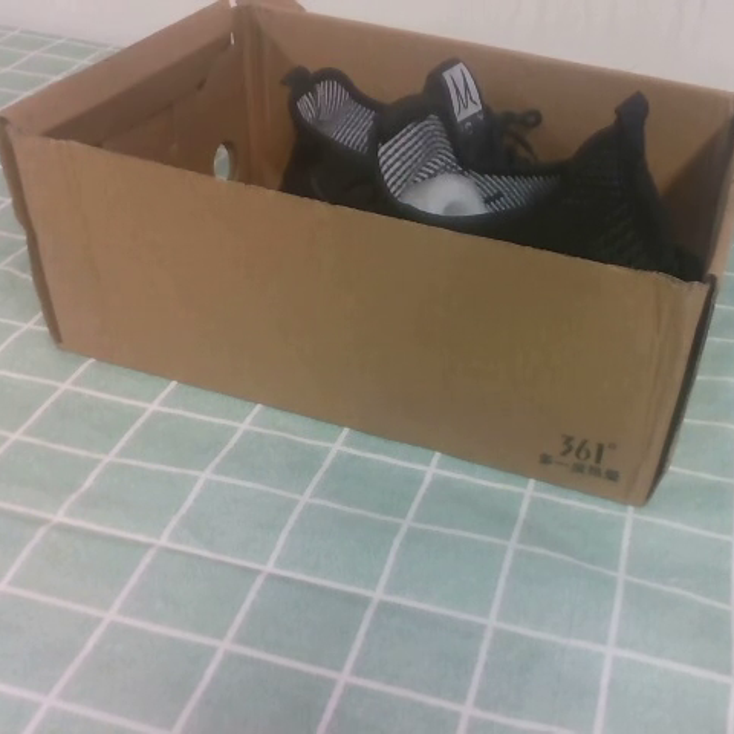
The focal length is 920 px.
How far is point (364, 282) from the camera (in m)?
0.396
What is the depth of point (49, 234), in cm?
42.2
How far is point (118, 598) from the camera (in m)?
0.353
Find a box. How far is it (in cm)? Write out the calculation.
Location: (543, 366)
Opposite edges: (42, 92), (719, 277)
Span in pixels = √((719 - 42)² + (277 - 92)²) = 702 px
True span ≈ 30.0 cm
Depth = focal length × true span / span in pixels = 920 × 30.0 / 702 = 39.3 cm
